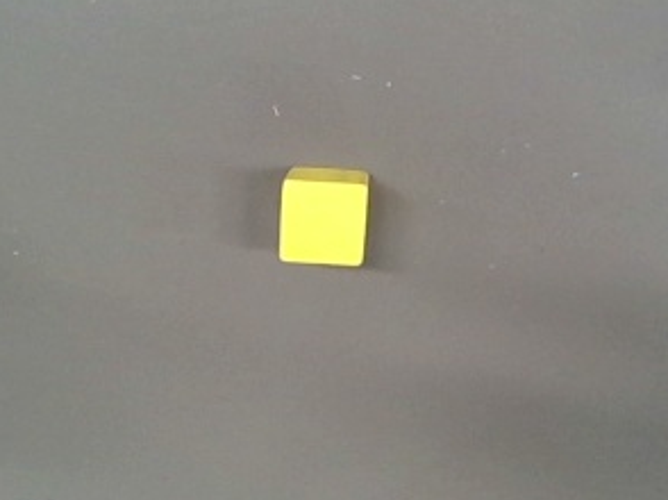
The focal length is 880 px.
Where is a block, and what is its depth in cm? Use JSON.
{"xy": [326, 217], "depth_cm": 51.6}
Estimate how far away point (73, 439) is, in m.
0.600
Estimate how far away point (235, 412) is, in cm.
59.6
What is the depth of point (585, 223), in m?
0.568
